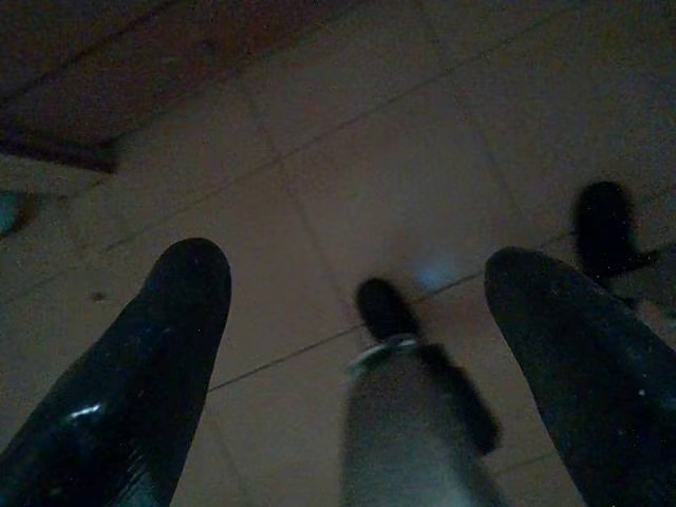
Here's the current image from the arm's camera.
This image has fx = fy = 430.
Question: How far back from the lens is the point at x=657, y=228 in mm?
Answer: ~603 millimetres

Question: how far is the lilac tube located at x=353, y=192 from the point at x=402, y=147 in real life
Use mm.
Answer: lilac tube not visible

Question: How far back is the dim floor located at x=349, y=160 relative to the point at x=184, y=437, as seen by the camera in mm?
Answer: ~571 millimetres

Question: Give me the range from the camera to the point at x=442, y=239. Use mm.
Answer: ~643 millimetres

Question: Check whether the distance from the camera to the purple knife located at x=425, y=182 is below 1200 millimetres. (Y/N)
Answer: purple knife not visible

